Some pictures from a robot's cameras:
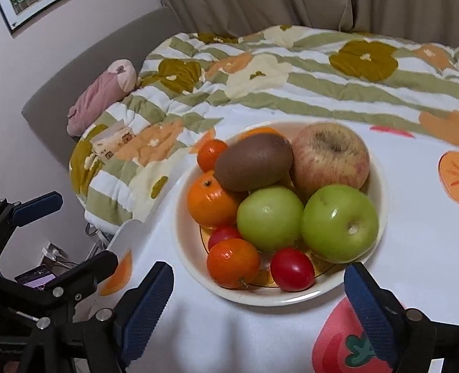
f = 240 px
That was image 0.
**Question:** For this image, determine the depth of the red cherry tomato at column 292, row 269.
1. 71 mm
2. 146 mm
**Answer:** 2

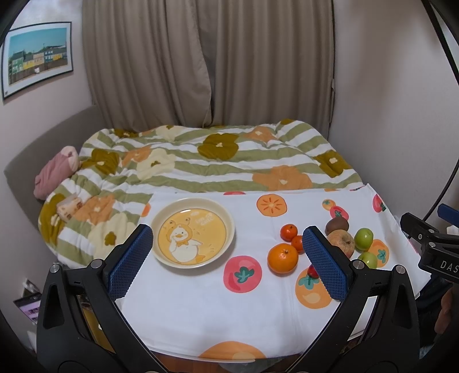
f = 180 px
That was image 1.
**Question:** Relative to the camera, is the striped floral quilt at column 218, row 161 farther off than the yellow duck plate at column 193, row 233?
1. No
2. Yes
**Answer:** 2

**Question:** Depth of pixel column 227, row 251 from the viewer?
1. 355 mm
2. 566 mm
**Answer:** 1

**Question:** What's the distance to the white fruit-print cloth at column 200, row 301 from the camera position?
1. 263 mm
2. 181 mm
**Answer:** 1

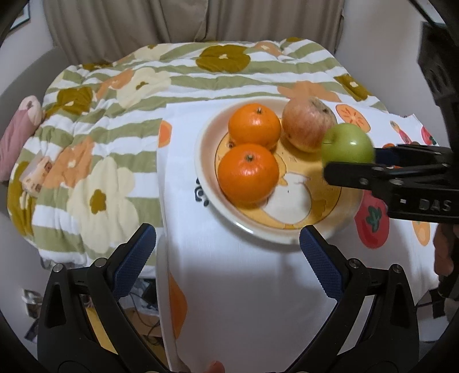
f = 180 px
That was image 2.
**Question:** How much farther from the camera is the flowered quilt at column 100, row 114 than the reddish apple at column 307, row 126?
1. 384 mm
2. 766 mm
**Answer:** 1

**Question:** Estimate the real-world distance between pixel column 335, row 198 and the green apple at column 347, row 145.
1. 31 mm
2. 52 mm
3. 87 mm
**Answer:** 3

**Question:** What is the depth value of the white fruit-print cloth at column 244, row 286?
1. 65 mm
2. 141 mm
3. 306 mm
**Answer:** 2

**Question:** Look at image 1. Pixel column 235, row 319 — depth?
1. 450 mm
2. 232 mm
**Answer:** 2

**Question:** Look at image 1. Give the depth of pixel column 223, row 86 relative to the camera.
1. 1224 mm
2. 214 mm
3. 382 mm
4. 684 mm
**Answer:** 1

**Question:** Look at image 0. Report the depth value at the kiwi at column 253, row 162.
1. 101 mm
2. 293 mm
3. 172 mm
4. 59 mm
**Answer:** 3

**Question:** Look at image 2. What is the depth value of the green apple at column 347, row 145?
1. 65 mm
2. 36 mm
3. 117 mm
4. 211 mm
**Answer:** 3

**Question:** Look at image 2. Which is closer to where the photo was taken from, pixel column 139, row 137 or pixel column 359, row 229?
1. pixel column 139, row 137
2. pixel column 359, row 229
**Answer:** 2

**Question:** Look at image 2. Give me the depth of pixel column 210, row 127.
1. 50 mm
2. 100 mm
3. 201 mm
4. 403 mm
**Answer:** 3

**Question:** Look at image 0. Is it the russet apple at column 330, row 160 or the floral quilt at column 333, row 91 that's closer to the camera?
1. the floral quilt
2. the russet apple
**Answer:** 2

